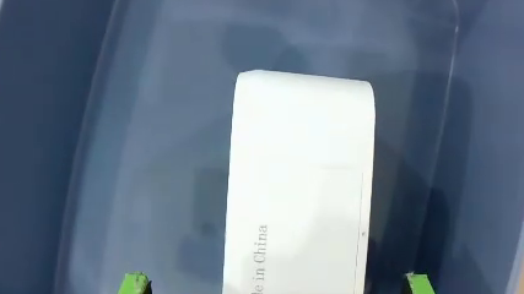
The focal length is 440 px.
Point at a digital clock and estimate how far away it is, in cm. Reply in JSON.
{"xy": [300, 218], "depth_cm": 13.5}
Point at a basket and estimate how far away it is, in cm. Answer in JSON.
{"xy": [496, 94], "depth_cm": 16.2}
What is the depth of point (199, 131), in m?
0.219
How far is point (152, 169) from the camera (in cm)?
22.0
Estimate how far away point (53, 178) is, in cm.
20.1
